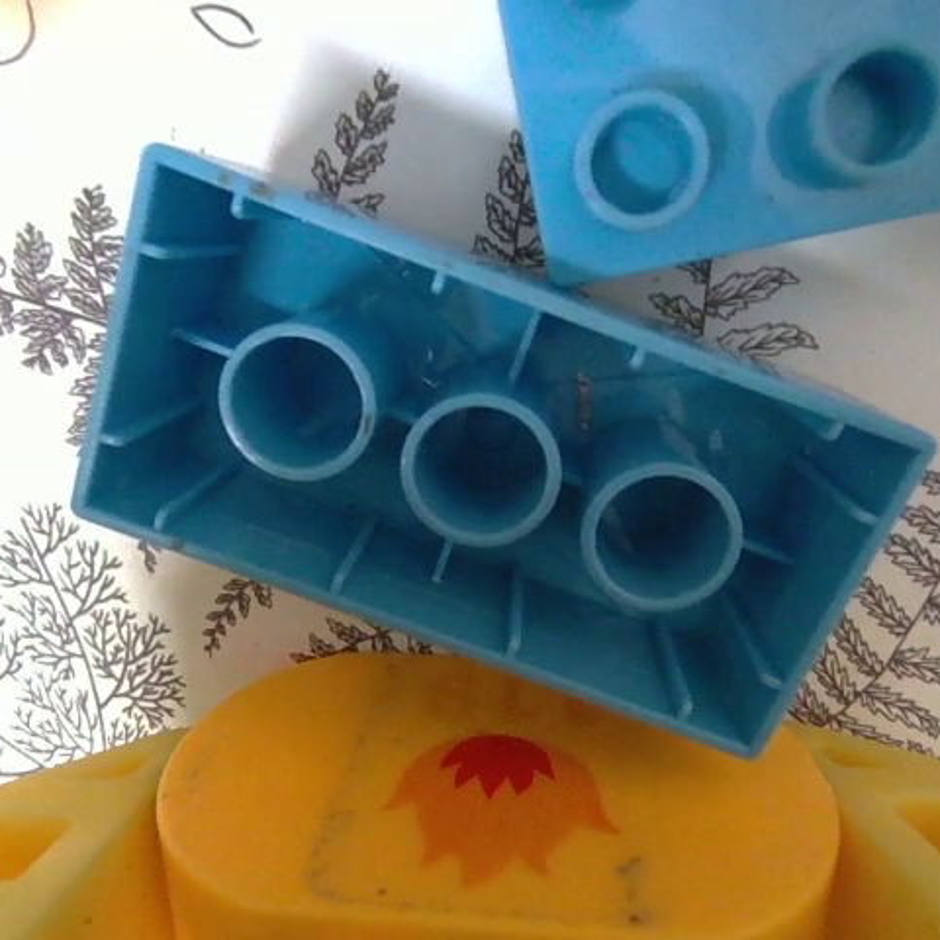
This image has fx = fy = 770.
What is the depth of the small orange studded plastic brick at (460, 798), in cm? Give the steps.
True span ≈ 6.2 cm
Edges: (159, 798), (833, 798)
Span in the image = 833 - 159 = 674 px
Distance = focal length · true span / span in the image = 770 · 6.2 / 674 = 7.1 cm
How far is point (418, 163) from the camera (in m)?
0.077
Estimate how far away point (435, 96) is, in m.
0.075
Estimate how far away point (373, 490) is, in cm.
7.8
